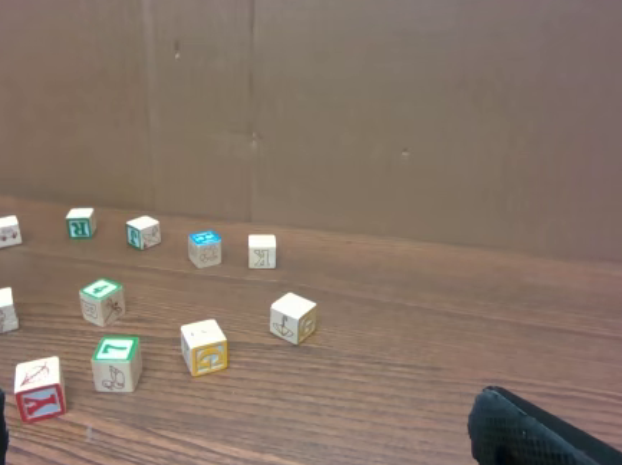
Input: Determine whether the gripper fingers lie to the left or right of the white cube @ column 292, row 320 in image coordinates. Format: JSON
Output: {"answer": "left"}
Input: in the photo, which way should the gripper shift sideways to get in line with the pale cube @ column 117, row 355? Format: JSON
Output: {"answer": "left"}
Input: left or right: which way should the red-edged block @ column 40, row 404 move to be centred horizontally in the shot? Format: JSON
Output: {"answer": "right"}
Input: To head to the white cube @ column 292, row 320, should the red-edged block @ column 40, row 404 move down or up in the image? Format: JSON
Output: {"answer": "up"}
